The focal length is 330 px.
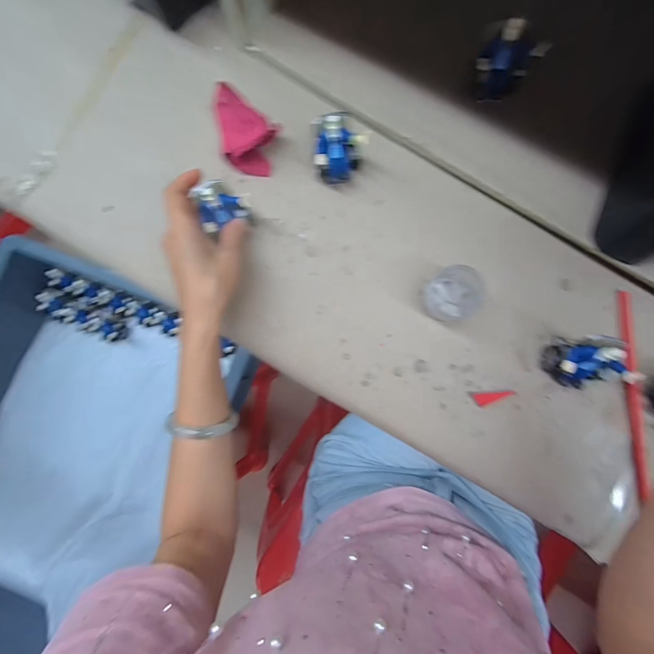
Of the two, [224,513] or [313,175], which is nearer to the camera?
[224,513]

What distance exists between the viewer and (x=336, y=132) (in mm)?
318

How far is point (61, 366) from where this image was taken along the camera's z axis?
59.3 centimetres

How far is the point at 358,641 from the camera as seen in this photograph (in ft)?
0.635

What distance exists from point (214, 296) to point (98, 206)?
0.669 feet

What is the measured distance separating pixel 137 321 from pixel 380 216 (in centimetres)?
46.7

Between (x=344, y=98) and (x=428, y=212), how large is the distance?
0.532 feet

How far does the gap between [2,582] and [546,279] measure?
98.0 cm

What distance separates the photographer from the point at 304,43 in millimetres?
367

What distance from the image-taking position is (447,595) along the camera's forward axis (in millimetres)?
251

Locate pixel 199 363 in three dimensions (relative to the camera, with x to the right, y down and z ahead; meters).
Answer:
(-0.116, 0.033, 0.296)

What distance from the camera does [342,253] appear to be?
1.177 feet

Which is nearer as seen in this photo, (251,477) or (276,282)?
(276,282)

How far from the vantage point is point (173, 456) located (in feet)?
1.006

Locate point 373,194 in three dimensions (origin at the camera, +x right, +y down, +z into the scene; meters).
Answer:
(0.052, -0.147, 0.362)

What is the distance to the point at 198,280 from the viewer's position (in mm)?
289

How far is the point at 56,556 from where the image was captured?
572 mm

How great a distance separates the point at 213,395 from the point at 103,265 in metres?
0.241

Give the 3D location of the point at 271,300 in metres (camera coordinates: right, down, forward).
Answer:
(-0.059, -0.028, 0.349)

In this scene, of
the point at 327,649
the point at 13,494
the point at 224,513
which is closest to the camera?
the point at 327,649

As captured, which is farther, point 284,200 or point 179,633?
point 284,200

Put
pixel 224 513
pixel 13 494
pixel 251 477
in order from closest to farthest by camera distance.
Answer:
pixel 224 513
pixel 13 494
pixel 251 477

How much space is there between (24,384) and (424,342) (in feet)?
2.266
